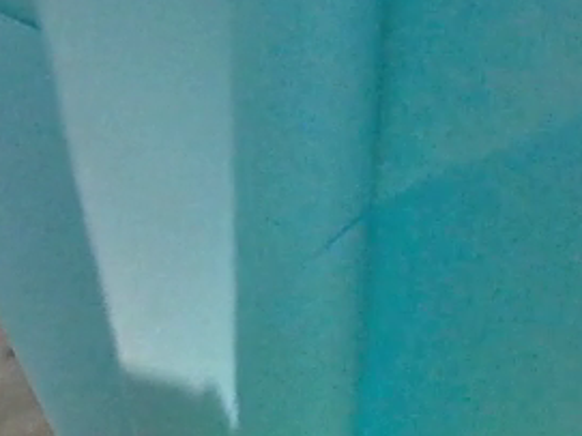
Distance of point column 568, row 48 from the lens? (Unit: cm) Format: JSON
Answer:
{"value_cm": 8.7}
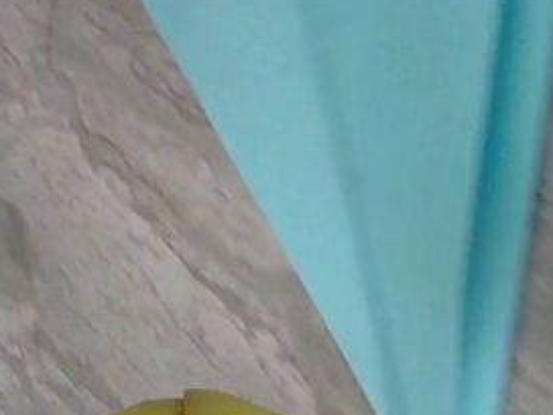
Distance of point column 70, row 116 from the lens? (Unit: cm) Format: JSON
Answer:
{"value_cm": 17.2}
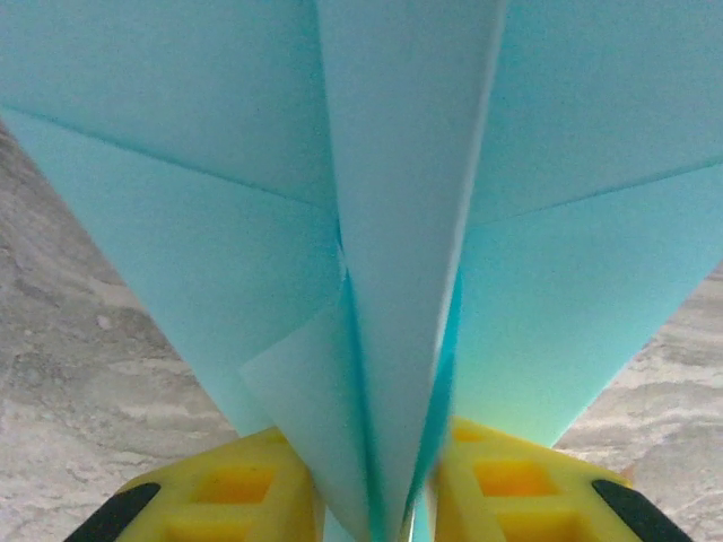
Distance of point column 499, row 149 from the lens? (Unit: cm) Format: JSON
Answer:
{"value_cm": 7.5}
